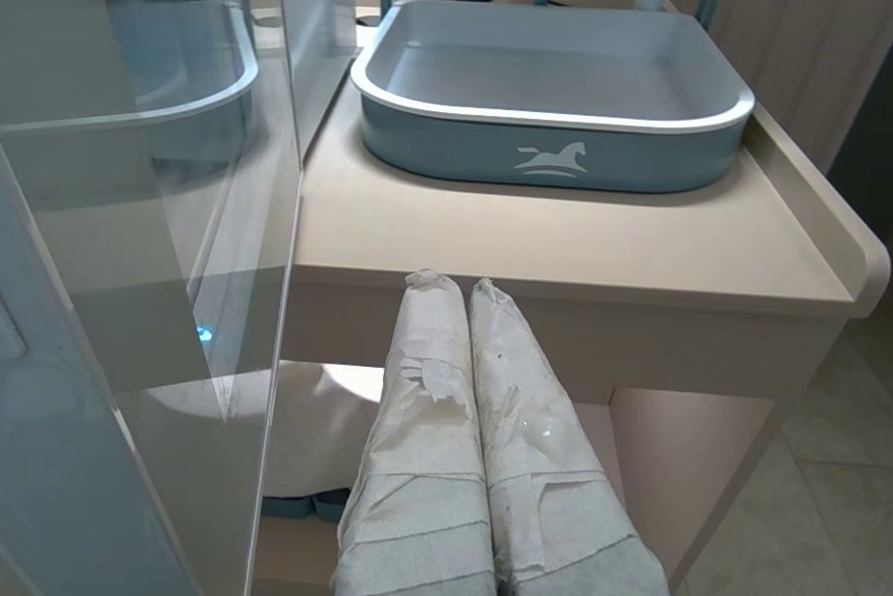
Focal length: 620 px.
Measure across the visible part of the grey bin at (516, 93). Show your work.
Physical size: about 32.0 cm
Edges: (356, 83), (752, 108)
Size in the image = sqrt((752 - 356)^2 + (108 - 83)^2) = 397 px
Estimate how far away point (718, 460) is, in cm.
58.7
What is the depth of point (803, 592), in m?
1.19
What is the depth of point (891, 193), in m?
1.84
